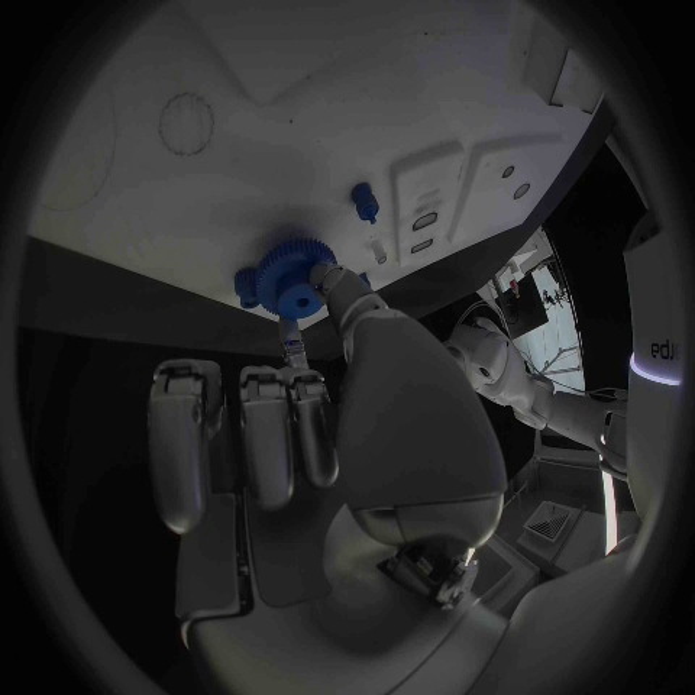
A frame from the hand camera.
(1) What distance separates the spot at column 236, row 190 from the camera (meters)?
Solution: 0.08 m
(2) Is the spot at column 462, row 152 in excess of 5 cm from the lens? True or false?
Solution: True
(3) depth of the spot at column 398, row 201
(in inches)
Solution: 5 in
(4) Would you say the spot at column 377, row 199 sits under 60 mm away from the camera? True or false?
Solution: False
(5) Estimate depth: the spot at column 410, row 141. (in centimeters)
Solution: 8 cm
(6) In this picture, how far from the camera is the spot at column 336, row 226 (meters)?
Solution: 0.13 m
